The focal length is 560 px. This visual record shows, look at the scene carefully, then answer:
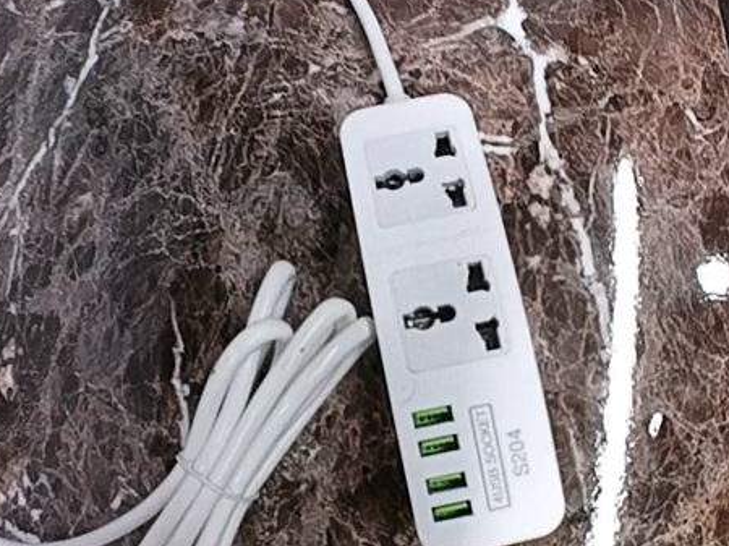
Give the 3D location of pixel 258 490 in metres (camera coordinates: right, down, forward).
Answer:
(-0.038, 0.075, 0.181)

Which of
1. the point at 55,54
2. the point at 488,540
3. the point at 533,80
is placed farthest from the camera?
the point at 55,54

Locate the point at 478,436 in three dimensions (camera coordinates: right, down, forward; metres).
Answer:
(0.036, 0.051, 0.167)

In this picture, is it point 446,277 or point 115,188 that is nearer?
point 446,277

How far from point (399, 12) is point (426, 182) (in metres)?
0.108

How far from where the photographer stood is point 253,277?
22.1cm

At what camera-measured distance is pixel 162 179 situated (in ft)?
0.781

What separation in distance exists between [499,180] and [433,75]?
5.8cm

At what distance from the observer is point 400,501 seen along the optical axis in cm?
19.3

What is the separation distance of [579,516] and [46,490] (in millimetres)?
228

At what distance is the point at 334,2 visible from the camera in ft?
0.822

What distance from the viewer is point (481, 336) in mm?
175

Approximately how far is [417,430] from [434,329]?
0.033 metres

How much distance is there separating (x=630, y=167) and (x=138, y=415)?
0.230 m

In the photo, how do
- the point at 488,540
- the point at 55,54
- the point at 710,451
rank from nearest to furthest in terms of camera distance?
the point at 488,540 → the point at 710,451 → the point at 55,54

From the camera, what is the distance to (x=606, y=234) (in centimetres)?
20.7

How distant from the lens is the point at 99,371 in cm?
22.0

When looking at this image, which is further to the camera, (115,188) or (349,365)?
(115,188)

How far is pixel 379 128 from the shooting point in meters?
0.196

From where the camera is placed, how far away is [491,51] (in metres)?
0.234

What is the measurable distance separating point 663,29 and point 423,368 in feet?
0.668

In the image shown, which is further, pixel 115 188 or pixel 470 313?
pixel 115 188

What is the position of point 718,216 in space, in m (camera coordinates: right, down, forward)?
(0.150, -0.027, 0.203)
